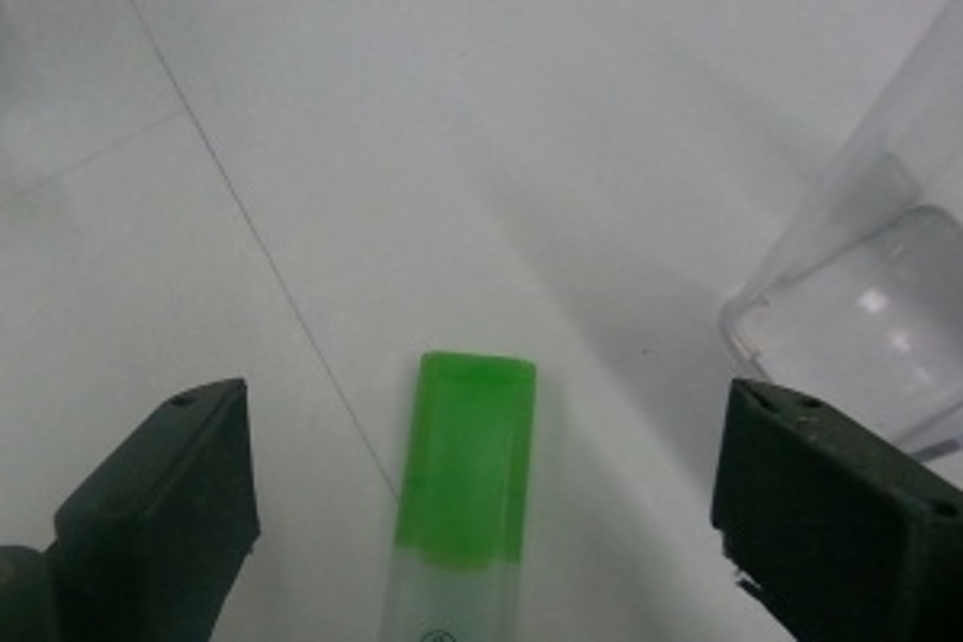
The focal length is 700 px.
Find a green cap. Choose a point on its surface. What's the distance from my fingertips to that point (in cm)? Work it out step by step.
Where the fingertips would meet: at (477, 438), depth ≈ 11.2 cm
Green cap: at (463, 492), depth ≈ 12.9 cm
Ahead = object depth - fingertip depth = 12.9 - 11.2 = 1.7 cm
Right of the fingertips ≈ -0.1 cm
Down from the fingertips ≈ 1.1 cm
Straight-line distance = √(ahead² + right² + down²) = √(1.7² + (-0.1)² + 1.1²) = 2.0 cm
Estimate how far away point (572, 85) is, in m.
0.174
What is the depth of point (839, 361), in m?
0.143
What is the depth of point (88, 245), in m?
0.172
